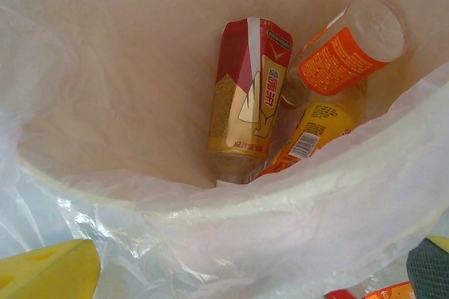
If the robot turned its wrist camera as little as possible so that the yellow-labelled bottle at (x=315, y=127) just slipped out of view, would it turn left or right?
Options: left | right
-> left
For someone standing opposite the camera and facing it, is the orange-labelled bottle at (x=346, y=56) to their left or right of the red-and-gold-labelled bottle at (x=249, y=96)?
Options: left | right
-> left
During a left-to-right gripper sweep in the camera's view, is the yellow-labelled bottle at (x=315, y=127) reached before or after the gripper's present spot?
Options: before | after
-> after
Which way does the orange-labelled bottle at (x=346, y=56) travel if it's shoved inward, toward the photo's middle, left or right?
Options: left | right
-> left
